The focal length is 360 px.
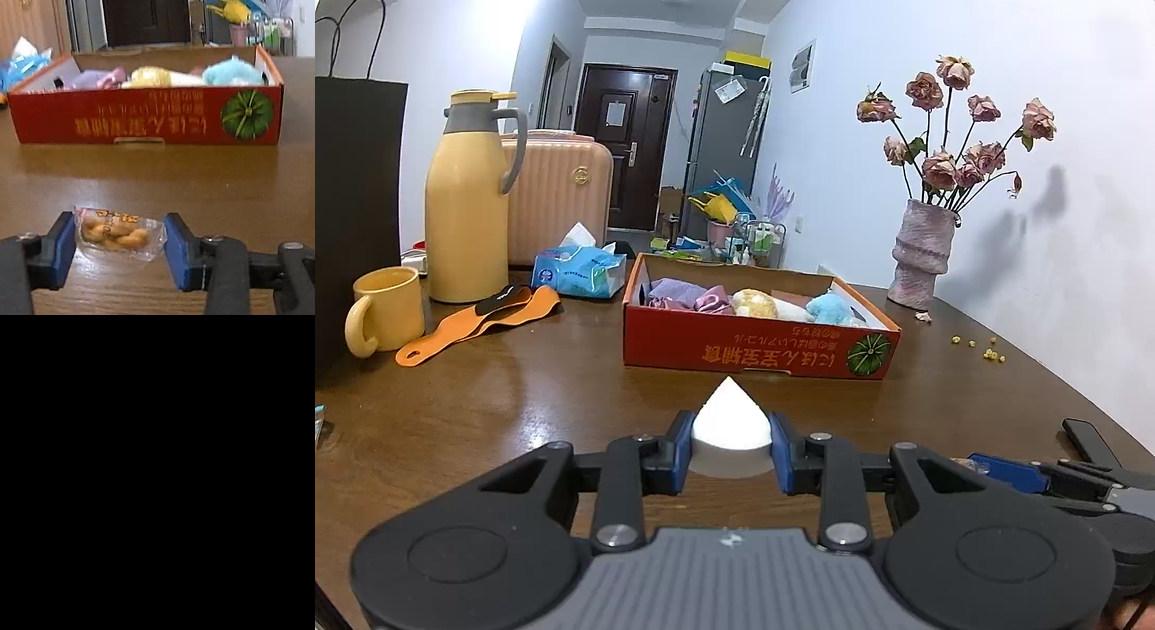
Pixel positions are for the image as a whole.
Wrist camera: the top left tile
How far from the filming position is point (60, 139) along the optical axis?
44.1 centimetres

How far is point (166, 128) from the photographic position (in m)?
0.411

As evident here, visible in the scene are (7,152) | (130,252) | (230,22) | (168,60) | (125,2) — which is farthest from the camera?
(125,2)

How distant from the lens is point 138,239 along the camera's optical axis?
0.136m

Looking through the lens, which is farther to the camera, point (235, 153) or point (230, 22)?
point (230, 22)

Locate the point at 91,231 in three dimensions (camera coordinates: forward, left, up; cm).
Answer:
(13.4, 2.4, -2.8)

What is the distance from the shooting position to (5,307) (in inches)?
2.43

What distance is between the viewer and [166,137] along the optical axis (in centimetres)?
41.6

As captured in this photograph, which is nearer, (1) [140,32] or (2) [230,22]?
(2) [230,22]

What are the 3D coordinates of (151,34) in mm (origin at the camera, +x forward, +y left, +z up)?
(4863, 71, 1701)

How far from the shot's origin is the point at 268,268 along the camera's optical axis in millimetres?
92

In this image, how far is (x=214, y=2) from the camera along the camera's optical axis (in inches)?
117.16

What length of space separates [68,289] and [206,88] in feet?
0.810

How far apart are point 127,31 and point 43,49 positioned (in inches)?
174.82

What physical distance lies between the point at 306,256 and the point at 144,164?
305mm

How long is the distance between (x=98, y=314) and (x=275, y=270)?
156 mm

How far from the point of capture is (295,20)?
6.570 feet
